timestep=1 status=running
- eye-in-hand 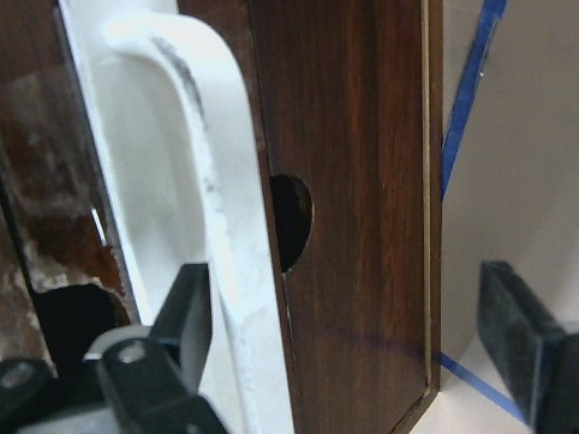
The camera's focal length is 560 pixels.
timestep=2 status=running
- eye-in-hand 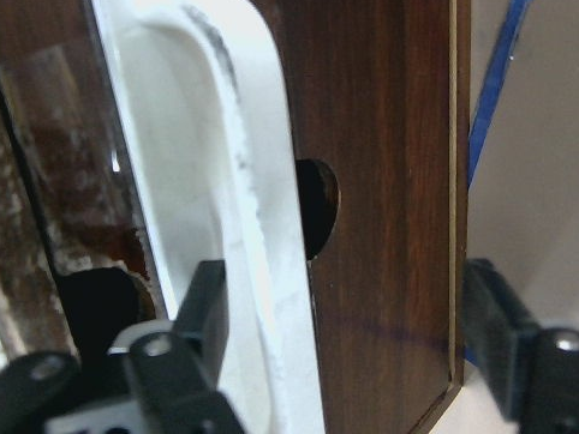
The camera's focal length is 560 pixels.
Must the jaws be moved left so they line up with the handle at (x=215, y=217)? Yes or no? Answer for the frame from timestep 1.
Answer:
Yes.
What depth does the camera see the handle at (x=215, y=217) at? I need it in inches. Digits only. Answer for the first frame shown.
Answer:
5
